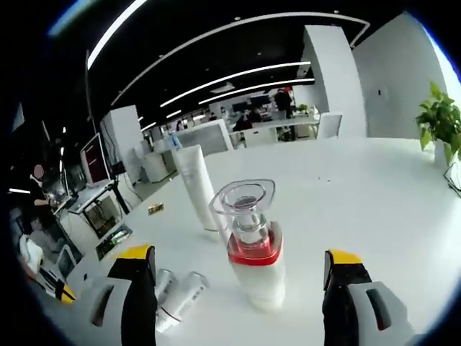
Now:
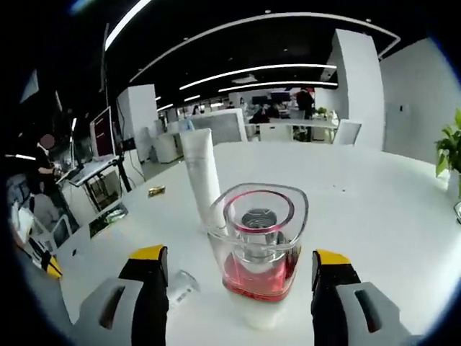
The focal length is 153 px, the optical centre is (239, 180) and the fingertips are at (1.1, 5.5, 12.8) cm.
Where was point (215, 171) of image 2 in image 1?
[208, 180]
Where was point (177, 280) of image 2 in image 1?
[190, 281]
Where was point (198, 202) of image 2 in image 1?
[197, 209]
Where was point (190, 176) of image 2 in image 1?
[187, 189]
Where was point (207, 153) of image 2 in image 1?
[200, 166]
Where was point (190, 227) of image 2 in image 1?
[193, 235]
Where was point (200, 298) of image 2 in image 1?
[211, 293]
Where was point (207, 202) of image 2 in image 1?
[206, 207]
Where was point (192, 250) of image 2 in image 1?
[198, 253]
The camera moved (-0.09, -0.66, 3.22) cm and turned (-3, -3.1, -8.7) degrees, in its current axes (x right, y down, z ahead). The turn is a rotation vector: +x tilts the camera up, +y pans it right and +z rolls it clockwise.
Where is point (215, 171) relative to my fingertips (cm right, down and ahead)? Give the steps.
In image 1: (208, 180)
Lens distortion: small
Corrected for the turn = (208, 180) rotated by (3, 3.1, 8.7) degrees = (217, 168)
Shift in y = 168 − 171 = -3 px, too small to triangulate
Depth ≈ 20.0 cm
Right of the camera ≈ -3.3 cm
Down from the camera ≈ -1.2 cm
From the fingertips = (right, down, depth) − fingertips = (-3.3, -1.2, 20.0) − (1.1, 5.5, 12.8) = (-4.4, -6.7, 7.2) cm
Between the fingers? no
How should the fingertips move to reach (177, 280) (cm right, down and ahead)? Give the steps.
In image 1: (190, 281)
Lens distortion: too large to triangulate
Depth ≈ 14.9 cm
Right of the camera ≈ -7.8 cm
Down from the camera ≈ 12.5 cm
From the fingertips = (right, down, depth) − fingertips = (-7.8, 12.5, 14.9) − (1.1, 5.5, 12.8) = (-8.9, 7.0, 2.1) cm
Between the fingers? no
